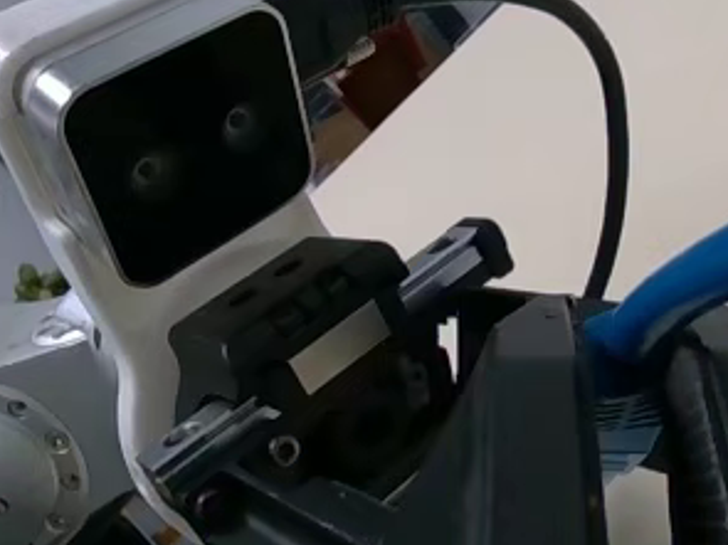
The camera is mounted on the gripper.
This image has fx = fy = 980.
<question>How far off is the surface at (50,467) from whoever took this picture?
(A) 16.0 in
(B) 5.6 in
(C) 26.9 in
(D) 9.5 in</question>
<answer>(D) 9.5 in</answer>
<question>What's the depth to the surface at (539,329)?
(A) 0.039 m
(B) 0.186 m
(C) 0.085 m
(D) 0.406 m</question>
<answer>(C) 0.085 m</answer>
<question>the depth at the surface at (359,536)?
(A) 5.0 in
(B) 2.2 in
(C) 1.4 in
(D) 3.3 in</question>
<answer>(A) 5.0 in</answer>
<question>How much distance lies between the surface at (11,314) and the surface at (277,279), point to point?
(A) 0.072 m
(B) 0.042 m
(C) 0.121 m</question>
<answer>(C) 0.121 m</answer>
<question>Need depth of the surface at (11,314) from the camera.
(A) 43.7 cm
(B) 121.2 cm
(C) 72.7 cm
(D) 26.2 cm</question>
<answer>(D) 26.2 cm</answer>
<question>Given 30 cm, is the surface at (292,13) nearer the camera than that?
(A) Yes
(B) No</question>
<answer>(A) Yes</answer>
